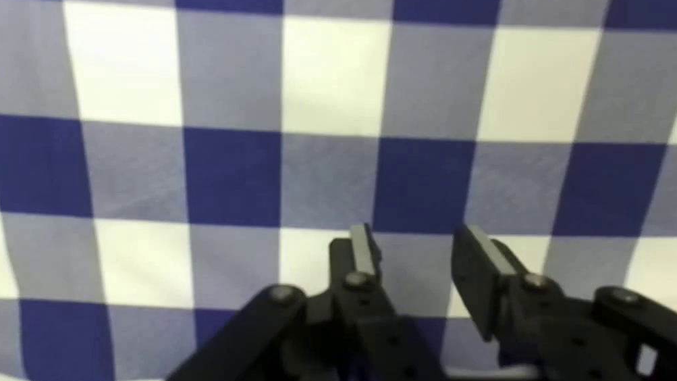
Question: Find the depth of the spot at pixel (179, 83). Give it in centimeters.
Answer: 19.7 centimeters.

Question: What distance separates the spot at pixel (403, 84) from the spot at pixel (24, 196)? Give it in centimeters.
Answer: 16.9 centimeters.

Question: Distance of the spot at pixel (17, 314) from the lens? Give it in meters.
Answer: 0.231 meters.

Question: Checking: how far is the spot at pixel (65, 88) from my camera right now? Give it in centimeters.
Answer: 19.6 centimeters.

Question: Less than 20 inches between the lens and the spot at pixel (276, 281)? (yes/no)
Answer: Yes.

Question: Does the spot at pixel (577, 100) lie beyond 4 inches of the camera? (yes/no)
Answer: Yes.

